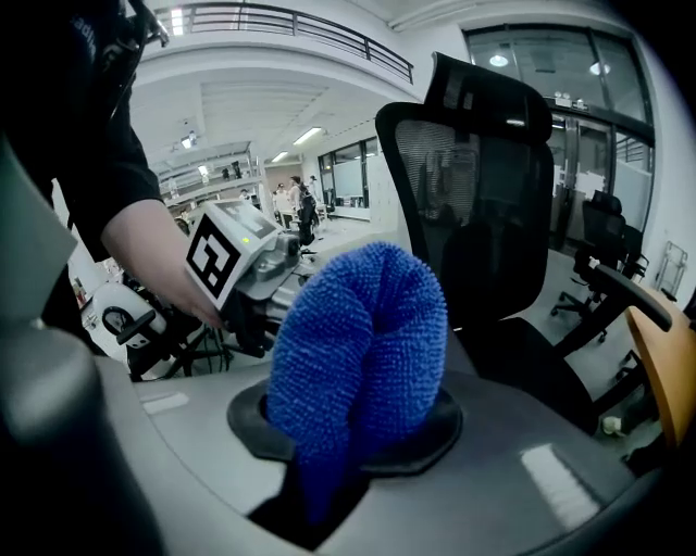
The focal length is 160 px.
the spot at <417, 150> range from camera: 27.5 centimetres.
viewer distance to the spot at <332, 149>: 483.7 centimetres.
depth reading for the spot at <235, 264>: 11.1 centimetres.
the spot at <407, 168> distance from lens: 28.9 centimetres.
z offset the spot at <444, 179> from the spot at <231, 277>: 17.7 centimetres.
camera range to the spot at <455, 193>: 29.6 centimetres.
